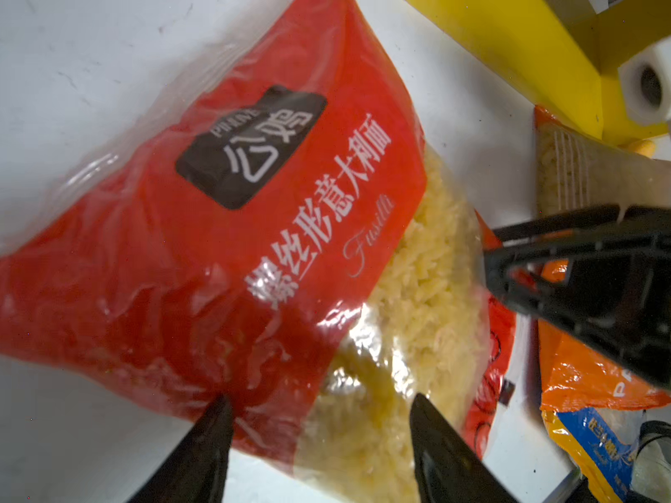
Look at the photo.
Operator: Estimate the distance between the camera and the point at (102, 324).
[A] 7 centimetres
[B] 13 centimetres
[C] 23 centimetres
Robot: A
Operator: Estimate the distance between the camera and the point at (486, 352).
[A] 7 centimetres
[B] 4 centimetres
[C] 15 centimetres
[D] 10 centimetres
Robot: C
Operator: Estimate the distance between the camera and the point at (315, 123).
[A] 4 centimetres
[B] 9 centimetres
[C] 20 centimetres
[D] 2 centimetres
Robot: B
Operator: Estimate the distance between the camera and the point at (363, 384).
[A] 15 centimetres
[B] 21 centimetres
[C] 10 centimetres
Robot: C
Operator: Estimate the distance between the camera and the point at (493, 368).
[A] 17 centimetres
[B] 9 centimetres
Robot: A
